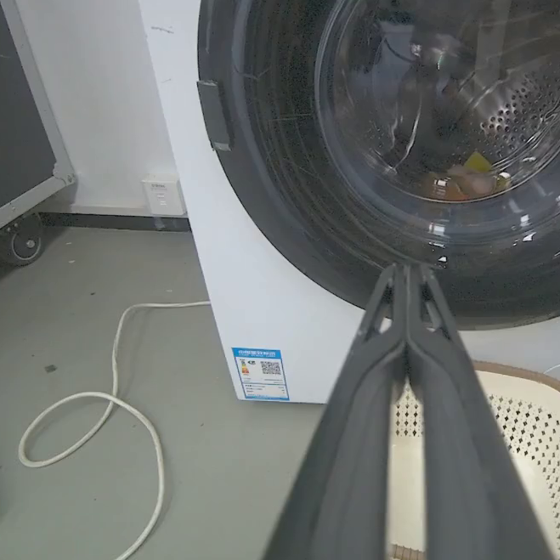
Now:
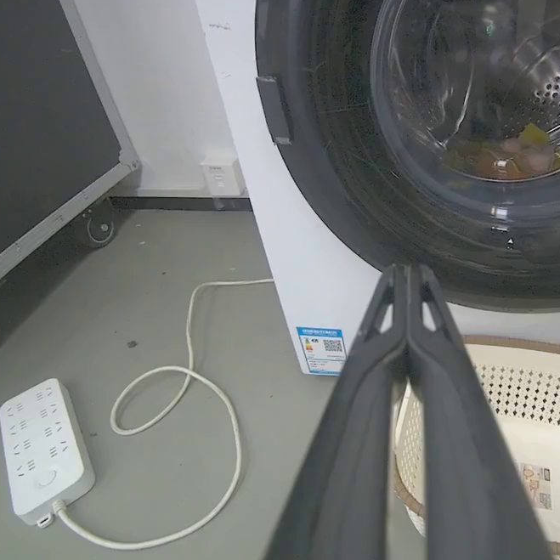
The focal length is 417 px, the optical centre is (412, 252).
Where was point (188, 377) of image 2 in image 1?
[110, 404]
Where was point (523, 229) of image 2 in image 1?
[462, 247]
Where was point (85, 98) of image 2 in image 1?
[20, 106]
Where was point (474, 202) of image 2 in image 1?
[415, 219]
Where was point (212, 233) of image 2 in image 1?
[149, 253]
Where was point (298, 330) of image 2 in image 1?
[234, 351]
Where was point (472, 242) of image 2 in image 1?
[413, 258]
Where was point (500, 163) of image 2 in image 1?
[440, 182]
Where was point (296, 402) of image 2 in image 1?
[229, 430]
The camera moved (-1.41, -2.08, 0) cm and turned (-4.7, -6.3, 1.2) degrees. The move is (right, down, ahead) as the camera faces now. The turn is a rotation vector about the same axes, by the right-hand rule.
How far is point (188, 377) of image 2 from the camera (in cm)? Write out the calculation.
Same point in image 1: (110, 404)
Lens distortion: too large to triangulate
Depth by eye: about 72.1 cm
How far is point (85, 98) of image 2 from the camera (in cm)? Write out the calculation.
Same point in image 1: (20, 106)
Lens distortion: too large to triangulate
Depth by eye: about 94.3 cm
